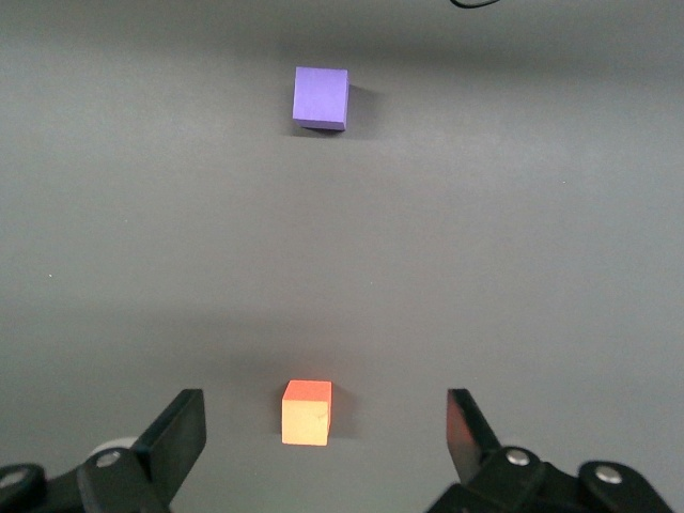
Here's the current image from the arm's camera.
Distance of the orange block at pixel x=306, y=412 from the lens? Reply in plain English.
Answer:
Looks like 54.0 cm.
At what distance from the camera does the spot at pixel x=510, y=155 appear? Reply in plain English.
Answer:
The depth is 54.6 cm.
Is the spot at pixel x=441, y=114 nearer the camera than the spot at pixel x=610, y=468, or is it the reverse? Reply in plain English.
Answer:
The spot at pixel x=610, y=468, by the look of it.
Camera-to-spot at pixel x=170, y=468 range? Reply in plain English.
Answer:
It's 12.5 cm away.
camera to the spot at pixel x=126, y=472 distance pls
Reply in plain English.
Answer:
It's roughly 10.1 cm from the lens.
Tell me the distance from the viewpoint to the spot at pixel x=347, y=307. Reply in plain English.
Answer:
The depth is 58.0 cm.
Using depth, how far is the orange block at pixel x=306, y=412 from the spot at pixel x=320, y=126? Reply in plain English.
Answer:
Roughly 37.0 cm.
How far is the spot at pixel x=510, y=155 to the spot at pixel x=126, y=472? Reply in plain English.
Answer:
roughly 55.6 cm
